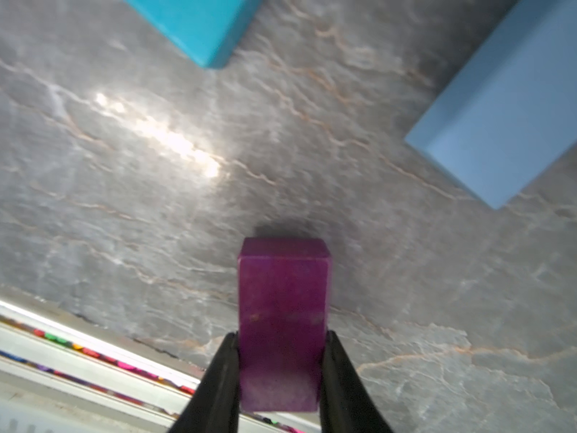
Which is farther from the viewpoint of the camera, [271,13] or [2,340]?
[2,340]

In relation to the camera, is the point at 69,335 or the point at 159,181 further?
the point at 69,335

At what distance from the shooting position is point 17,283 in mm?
99

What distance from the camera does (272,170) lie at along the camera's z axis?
0.08 m

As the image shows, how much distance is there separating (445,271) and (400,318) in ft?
0.09

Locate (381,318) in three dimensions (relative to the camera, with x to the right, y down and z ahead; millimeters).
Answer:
(41, 42, 111)

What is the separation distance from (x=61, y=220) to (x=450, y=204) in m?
0.14

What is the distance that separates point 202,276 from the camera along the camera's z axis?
99 mm

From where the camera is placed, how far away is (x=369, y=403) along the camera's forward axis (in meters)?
0.07

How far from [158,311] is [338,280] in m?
0.08

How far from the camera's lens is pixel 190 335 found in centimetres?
11.5

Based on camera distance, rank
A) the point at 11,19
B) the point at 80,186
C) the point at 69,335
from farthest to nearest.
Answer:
the point at 69,335 → the point at 80,186 → the point at 11,19

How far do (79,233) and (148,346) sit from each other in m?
0.06

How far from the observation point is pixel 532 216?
9.0 centimetres

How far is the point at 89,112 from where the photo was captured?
7.0cm

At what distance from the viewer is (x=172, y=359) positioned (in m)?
0.12

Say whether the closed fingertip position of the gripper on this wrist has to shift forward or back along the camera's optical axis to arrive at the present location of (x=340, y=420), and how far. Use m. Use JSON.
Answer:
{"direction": "back", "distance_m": 0.028}

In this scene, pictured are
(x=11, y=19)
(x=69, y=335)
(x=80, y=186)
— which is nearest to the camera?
(x=11, y=19)

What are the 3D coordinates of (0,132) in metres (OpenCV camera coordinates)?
(-0.092, -0.025, 0.072)

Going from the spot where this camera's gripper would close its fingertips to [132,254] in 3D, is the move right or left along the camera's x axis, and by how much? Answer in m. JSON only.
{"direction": "left", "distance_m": 0.058}

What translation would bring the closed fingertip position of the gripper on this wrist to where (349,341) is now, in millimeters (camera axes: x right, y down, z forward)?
(33, 6, 22)

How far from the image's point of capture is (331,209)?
87 mm

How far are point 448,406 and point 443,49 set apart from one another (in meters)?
0.17

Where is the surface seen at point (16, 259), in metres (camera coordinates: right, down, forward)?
(-0.112, 0.017, 0.094)

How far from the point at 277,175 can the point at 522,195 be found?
0.08 meters

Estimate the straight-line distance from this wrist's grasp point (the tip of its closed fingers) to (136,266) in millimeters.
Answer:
65
